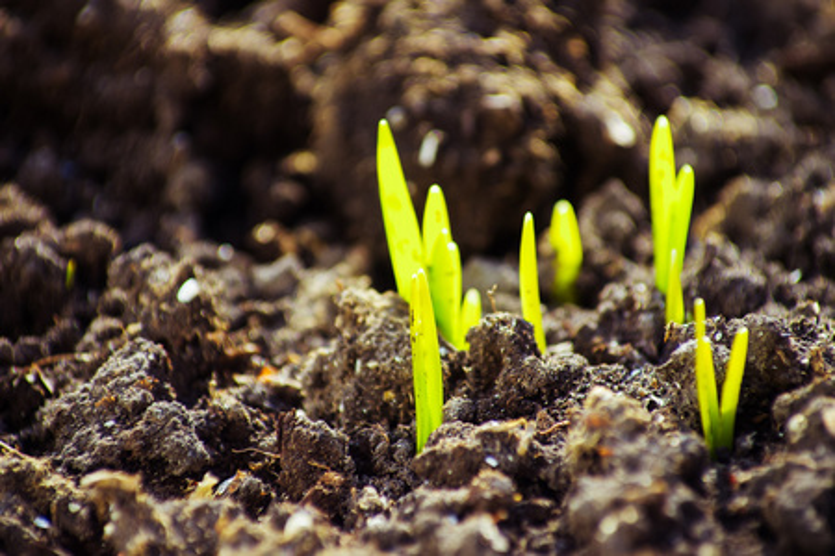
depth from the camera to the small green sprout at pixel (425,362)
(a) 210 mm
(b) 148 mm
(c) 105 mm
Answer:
(a) 210 mm
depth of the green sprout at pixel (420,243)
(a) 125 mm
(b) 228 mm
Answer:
(b) 228 mm
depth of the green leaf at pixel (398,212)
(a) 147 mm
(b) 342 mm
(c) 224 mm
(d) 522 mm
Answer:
(c) 224 mm
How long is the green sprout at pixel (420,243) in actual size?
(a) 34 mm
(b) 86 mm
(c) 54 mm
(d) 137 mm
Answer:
(c) 54 mm
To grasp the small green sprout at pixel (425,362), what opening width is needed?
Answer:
5 mm
